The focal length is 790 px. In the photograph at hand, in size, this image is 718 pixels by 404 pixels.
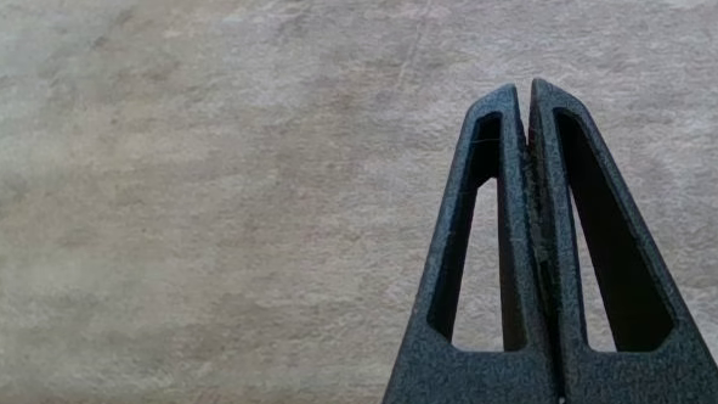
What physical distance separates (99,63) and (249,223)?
0.360m

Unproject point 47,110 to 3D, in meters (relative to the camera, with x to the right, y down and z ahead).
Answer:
(-0.394, -0.119, 1.064)

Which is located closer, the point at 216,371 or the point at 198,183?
the point at 216,371

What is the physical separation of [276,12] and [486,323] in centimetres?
55.3

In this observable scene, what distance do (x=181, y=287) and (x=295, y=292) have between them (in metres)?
0.127

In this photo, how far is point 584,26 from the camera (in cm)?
96.7

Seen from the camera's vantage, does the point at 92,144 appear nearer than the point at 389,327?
No

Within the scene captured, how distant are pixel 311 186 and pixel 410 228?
132mm

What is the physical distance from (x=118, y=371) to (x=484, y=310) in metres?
0.374

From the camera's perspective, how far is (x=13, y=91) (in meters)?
1.096

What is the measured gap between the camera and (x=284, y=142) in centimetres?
95.6

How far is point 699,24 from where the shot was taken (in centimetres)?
93.7

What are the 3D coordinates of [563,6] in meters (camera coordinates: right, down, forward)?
(0.266, -0.253, 0.992)

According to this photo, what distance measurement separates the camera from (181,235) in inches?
35.94

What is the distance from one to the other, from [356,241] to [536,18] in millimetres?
382

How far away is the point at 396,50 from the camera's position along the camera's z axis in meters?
1.000

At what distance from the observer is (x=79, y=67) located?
109.7cm

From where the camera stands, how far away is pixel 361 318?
80.7 cm

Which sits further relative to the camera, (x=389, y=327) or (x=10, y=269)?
(x=10, y=269)

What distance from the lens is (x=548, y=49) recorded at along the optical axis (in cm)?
95.7

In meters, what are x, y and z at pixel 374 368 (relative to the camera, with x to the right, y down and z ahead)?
(0.018, 0.159, 0.775)
